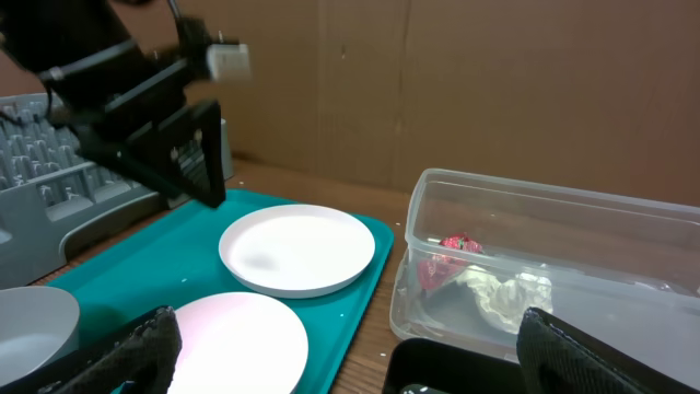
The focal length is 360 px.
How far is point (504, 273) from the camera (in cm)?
27.8
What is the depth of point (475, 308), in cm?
30.7
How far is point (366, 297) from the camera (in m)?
0.366
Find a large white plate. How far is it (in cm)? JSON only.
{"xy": [295, 247], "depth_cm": 44.4}
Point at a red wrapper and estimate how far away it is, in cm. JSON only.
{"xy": [439, 268], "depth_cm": 30.2}
